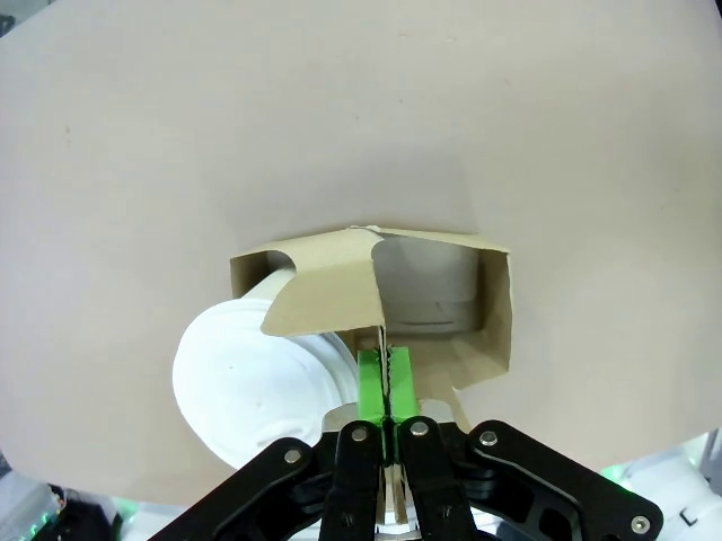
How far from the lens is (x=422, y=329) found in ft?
1.124

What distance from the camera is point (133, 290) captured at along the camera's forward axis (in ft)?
1.150

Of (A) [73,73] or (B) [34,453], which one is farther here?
(B) [34,453]

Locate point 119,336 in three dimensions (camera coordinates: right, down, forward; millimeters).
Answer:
(-244, 60, 360)

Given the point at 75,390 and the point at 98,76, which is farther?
the point at 75,390

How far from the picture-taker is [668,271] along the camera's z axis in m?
0.321

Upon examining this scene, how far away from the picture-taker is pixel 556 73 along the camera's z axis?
29.7 cm

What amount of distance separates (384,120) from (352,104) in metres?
0.029

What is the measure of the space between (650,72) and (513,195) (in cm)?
20.3

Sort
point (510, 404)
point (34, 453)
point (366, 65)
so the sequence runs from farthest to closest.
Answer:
point (34, 453), point (510, 404), point (366, 65)

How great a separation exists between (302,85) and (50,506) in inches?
69.45

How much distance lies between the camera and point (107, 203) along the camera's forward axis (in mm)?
337

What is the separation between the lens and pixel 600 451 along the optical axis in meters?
0.358

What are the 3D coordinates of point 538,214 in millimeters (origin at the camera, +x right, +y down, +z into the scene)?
(150, -52, 320)

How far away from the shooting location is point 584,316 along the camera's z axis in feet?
1.093

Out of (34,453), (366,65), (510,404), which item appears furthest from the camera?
(34,453)

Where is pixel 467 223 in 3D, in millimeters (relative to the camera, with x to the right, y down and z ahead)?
(87, -43, 325)

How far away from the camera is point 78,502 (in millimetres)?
1313

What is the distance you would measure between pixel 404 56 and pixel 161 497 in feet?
1.735

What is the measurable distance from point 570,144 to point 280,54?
0.259 meters

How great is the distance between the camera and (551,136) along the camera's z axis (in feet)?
1.009

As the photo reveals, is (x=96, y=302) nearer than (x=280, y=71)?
No

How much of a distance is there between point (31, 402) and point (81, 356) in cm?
14.5
